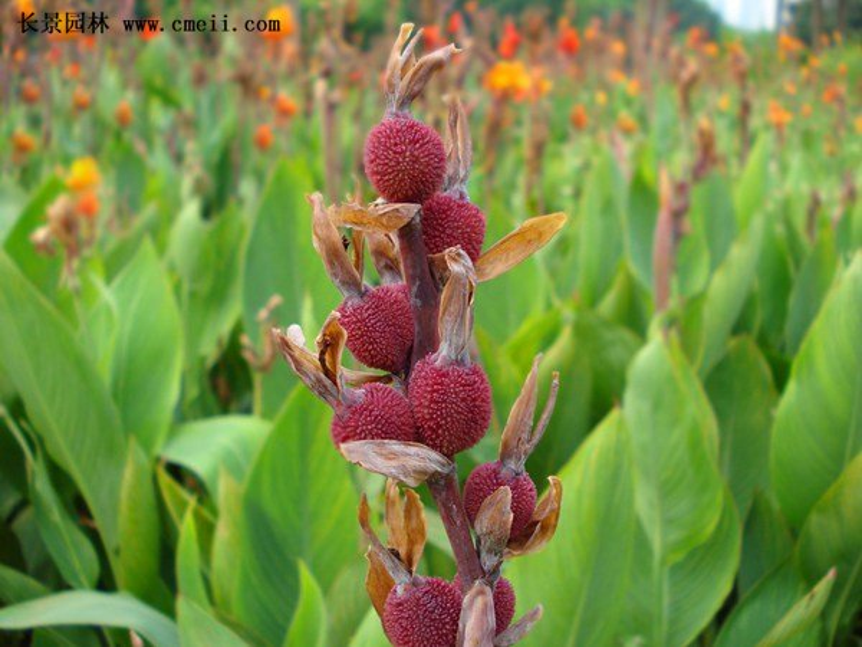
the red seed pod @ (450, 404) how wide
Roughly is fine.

1 inch

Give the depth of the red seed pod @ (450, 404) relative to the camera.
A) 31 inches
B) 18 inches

B

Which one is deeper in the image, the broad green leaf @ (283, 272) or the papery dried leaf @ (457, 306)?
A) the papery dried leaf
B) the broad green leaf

B

